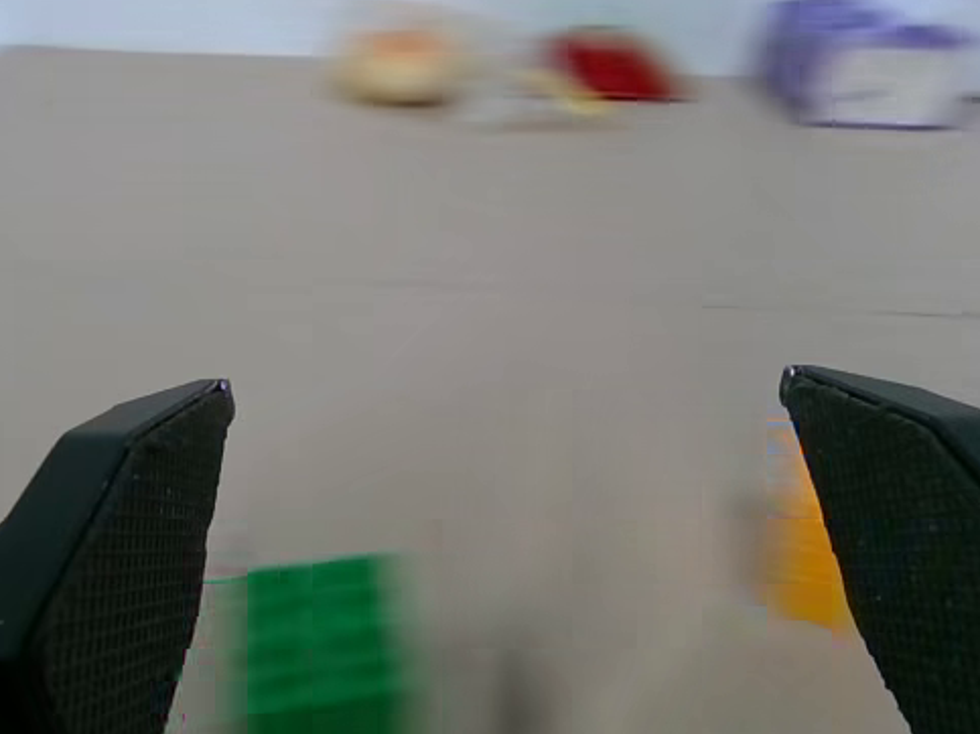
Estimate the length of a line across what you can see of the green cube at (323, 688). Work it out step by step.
Real size ≈ 3.0 cm
Edges: (236, 701), (407, 676)
Apparent size = √((407 − 236)² + (701 − 676)²) = 173 px
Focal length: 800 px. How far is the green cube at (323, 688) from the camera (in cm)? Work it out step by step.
Distance = focal length × real size ÷ apparent size = 800 × 3.0 ÷ 173 = 13.9 cm
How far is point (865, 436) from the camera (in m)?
0.085
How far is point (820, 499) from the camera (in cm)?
9.4
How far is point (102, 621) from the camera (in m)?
0.065
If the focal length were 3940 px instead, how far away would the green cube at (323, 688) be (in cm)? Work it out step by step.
Distance = focal length × real size ÷ apparent size = 3940 × 3.0 ÷ 173 = 68.3 cm
